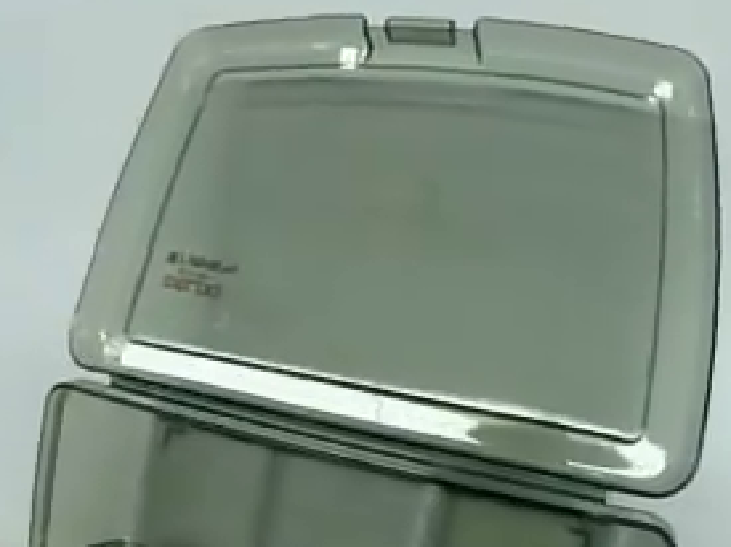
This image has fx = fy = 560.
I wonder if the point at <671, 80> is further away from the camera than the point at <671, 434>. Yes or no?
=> Yes
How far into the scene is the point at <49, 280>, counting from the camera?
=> Approx. 0.203 m
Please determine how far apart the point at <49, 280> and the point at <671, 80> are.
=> Approx. 0.226 m
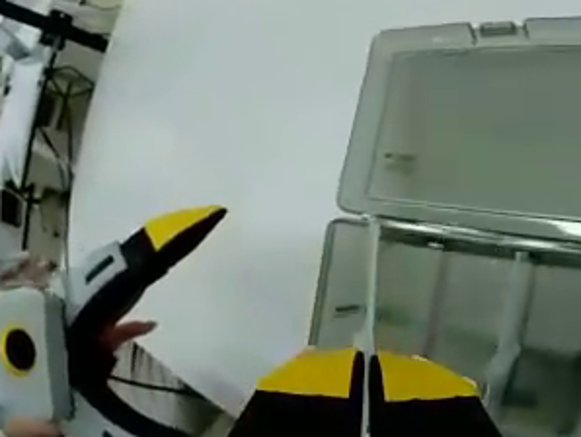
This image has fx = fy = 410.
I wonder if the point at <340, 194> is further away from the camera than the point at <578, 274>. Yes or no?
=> Yes
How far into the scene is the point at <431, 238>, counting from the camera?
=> Approx. 0.226 m
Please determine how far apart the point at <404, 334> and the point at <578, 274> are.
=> Approx. 0.108 m
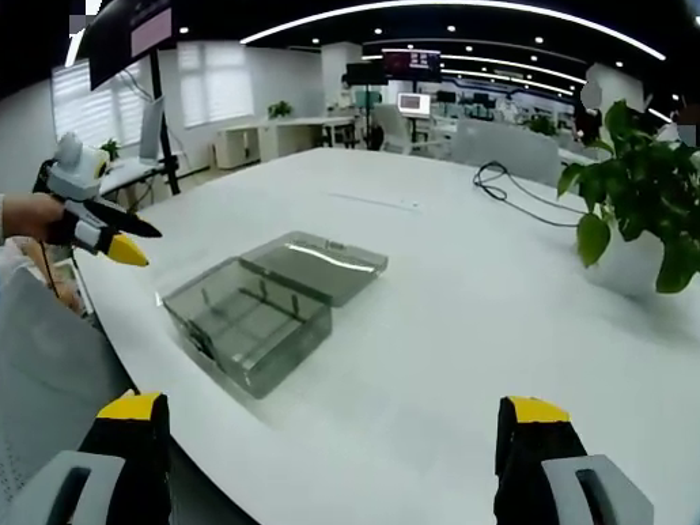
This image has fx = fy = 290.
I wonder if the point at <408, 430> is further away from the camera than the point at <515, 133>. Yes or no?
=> No
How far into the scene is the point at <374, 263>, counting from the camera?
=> Approx. 0.368 m
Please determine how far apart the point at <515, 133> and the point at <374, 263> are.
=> Approx. 1.013 m
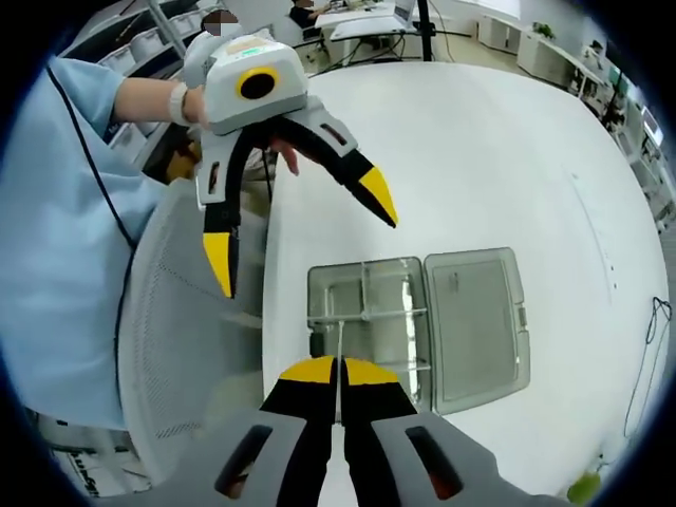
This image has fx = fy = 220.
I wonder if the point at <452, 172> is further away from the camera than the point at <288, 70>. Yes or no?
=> Yes
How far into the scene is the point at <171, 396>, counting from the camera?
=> Approx. 0.170 m
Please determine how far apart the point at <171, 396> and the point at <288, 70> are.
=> Approx. 0.334 m
